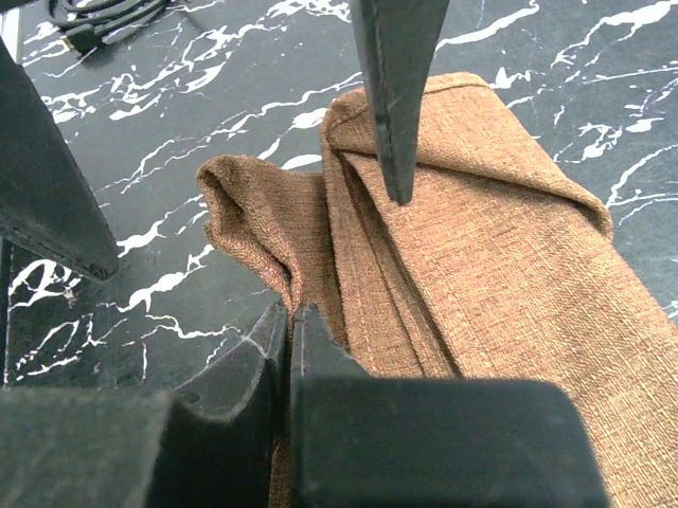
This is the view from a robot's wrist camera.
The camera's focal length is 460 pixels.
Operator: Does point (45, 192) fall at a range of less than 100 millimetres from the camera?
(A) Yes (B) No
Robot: (B)
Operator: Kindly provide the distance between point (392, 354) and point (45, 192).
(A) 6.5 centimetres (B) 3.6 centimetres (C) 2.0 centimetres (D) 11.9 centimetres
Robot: (D)
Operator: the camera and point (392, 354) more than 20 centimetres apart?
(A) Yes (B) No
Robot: (B)
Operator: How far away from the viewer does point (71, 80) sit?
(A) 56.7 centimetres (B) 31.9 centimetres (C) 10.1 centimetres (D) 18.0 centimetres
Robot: (B)
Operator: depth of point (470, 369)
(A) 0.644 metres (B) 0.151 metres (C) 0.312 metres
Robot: (B)
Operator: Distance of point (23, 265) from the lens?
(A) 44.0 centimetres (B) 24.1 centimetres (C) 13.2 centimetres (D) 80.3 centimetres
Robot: (B)
